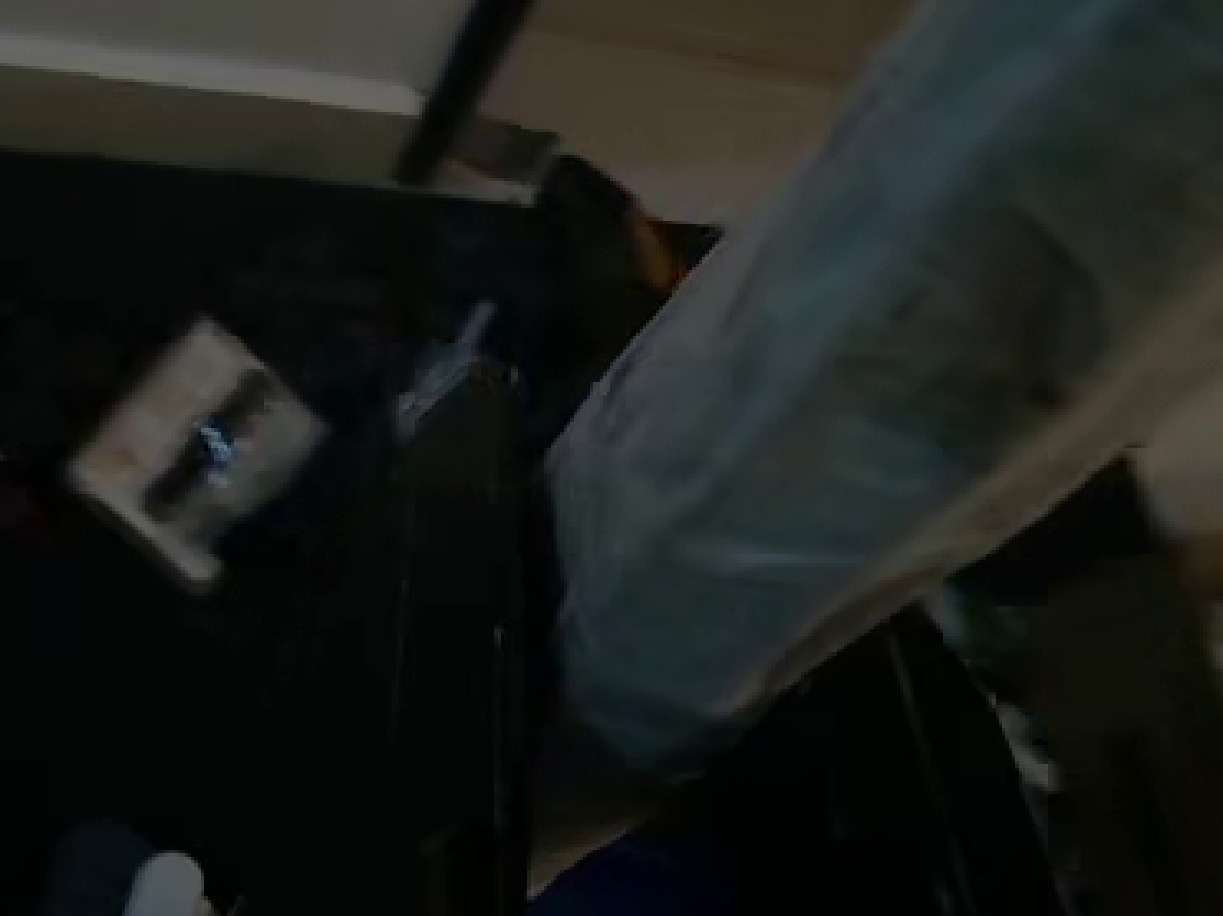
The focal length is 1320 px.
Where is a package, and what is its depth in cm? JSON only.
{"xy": [209, 436], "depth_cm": 62.6}
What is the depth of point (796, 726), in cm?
6.9
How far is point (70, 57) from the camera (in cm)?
63.5
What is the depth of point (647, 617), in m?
0.065
